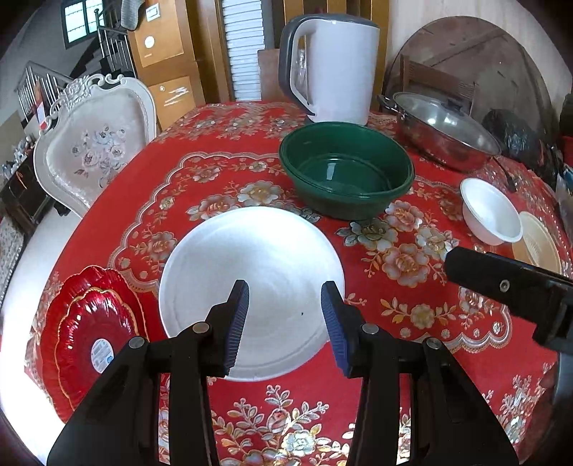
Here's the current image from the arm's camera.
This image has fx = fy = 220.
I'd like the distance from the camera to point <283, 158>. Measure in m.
0.245
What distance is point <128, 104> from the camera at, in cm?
49.8
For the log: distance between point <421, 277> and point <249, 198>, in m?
0.240
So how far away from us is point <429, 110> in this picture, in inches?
15.1
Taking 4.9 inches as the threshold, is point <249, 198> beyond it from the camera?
Yes.
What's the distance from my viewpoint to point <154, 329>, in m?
0.190
